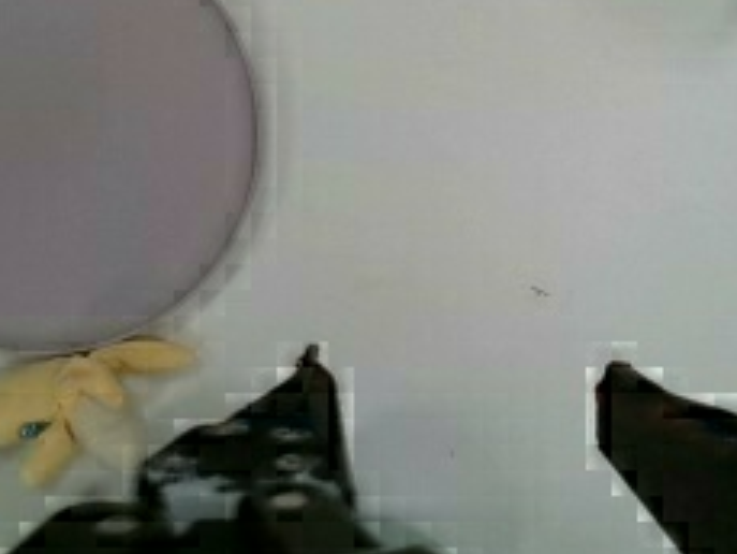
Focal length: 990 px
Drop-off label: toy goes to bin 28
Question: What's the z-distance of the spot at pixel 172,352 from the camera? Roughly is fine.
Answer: About 51 cm from the camera.

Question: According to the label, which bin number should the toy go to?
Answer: The toy should go to bin 28.

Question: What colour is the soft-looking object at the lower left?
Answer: Pale yellow

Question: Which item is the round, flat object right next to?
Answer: The stuffed toy

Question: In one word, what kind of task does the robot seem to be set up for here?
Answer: Grasping

